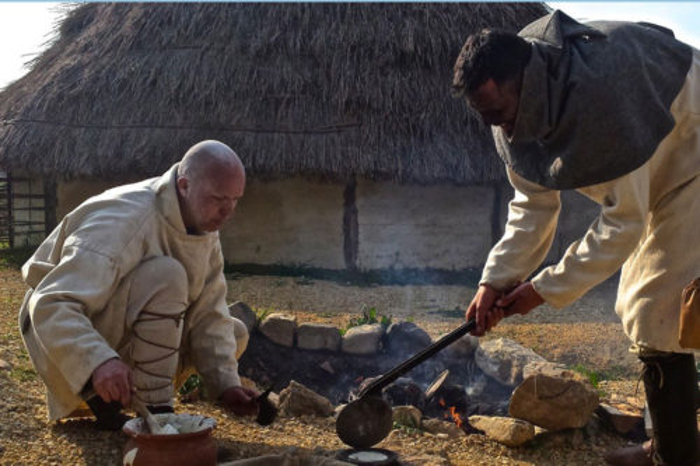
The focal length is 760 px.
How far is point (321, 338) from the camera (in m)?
5.633
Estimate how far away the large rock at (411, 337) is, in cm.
559.8
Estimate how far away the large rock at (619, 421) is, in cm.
399.6
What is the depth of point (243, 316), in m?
5.656
